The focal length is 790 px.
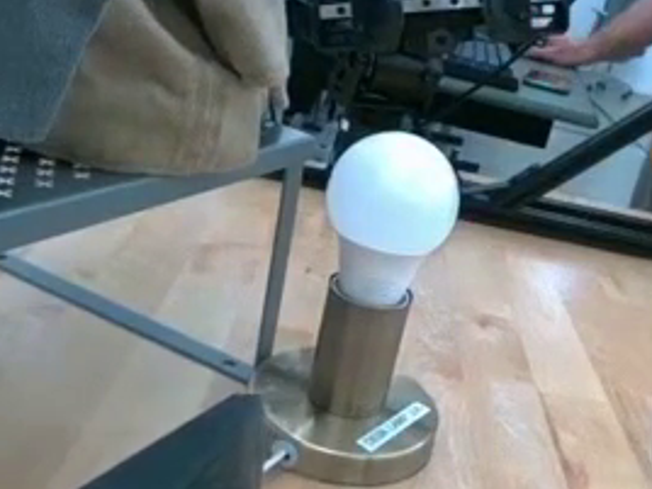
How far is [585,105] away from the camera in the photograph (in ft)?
3.748

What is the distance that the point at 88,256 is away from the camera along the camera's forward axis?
523 millimetres

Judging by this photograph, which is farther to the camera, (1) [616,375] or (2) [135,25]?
(1) [616,375]

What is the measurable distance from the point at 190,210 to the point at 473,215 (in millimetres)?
280

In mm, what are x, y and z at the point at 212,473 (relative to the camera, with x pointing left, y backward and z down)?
(12, -84, 24)

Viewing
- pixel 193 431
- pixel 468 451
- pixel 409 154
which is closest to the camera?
pixel 193 431

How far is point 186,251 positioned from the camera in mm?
557

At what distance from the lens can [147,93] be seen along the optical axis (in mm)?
259

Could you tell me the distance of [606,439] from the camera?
16.89 inches

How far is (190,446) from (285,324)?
40.2cm

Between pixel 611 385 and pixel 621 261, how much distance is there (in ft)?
0.892

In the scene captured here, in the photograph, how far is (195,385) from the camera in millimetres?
406

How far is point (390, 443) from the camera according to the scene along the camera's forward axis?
0.360m

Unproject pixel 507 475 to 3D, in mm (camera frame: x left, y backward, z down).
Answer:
(-90, -379, 114)

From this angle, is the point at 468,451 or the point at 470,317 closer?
the point at 468,451

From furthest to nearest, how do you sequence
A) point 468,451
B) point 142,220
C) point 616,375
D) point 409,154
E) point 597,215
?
point 597,215 → point 142,220 → point 616,375 → point 468,451 → point 409,154

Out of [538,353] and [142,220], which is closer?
[538,353]

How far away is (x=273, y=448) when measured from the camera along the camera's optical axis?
356mm

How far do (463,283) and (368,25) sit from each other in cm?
20.4

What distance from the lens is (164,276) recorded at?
518 mm

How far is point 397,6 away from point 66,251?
0.266 meters

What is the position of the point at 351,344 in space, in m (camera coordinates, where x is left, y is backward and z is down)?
(-0.013, -0.369, 0.047)

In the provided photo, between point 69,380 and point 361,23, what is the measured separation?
1.010ft
